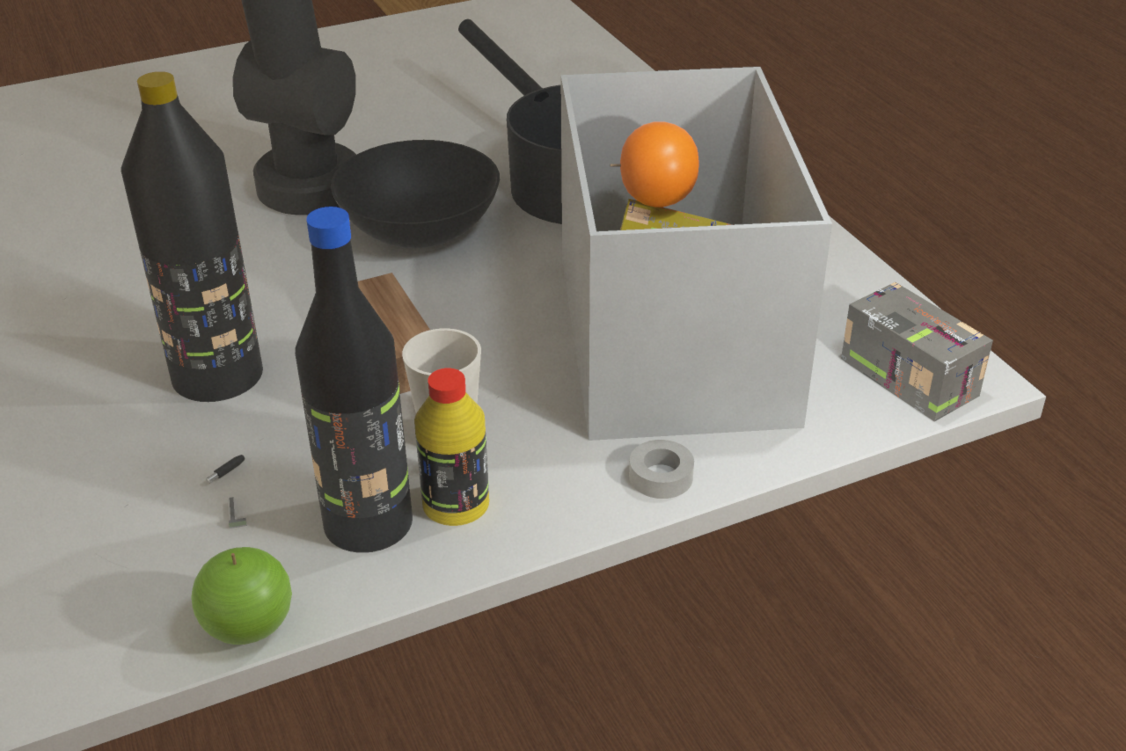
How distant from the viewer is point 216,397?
49.82 inches

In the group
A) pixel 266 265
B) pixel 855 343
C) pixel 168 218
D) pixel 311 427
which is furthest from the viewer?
pixel 266 265

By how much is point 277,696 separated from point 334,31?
95.9cm

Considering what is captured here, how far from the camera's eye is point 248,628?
99.7 cm

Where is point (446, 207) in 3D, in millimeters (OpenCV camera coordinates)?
(-134, -193, 1537)

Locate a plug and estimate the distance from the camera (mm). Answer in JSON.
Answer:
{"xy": [226, 468], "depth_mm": 1183}

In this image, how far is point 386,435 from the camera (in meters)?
1.048

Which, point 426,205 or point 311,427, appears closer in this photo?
point 311,427

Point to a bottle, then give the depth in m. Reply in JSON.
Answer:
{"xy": [351, 399], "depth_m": 1.009}

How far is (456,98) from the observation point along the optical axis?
5.802ft

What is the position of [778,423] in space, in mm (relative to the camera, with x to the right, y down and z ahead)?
(199, 44, 1226)

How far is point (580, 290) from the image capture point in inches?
48.22

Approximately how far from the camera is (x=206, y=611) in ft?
3.264

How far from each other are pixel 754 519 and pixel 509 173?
2.675 ft

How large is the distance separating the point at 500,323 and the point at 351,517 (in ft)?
1.134

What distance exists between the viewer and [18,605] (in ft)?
3.497

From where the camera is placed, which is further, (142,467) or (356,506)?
(142,467)

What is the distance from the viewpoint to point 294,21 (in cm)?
141.3

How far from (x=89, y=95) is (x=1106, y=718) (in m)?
1.625
